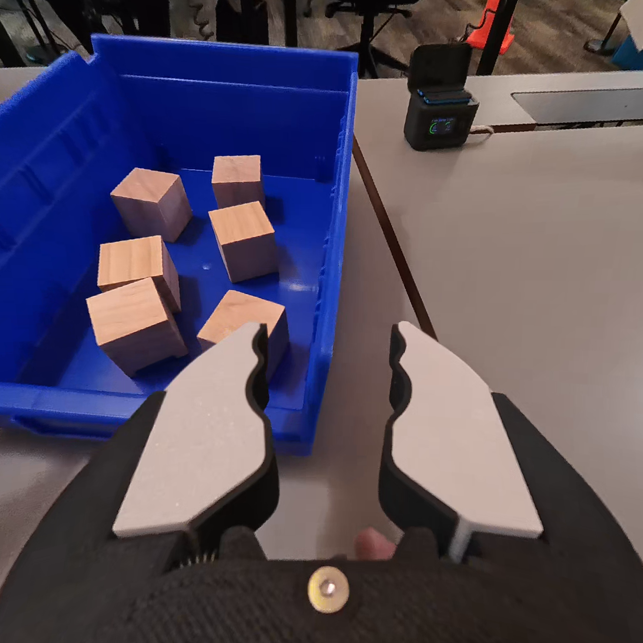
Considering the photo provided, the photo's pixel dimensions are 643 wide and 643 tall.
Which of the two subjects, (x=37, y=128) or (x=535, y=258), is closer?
(x=37, y=128)

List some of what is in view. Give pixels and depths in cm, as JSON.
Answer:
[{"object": "cubes", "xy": [243, 246], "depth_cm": 25.4}, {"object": "grey tabletop", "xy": [567, 289], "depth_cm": 31.3}]

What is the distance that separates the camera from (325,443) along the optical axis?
0.208 m

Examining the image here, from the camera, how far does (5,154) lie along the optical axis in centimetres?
22.3

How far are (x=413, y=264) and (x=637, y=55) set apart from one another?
3.307m

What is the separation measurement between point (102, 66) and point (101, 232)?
0.131 metres

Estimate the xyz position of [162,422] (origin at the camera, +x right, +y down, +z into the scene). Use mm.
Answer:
(-37, 24, 82)

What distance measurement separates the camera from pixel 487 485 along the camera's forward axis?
0.215 ft

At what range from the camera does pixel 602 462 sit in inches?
8.30

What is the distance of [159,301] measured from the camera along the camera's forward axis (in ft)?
0.705

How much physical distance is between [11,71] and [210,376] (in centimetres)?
64.9

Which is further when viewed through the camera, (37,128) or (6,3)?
(6,3)

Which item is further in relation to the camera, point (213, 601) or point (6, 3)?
point (6, 3)

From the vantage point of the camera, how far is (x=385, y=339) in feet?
0.864

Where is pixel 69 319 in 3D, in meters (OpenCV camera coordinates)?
(-0.177, 0.001, 0.253)

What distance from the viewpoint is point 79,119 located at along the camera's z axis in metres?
0.278

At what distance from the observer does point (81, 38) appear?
1658mm

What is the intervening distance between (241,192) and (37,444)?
0.736 ft
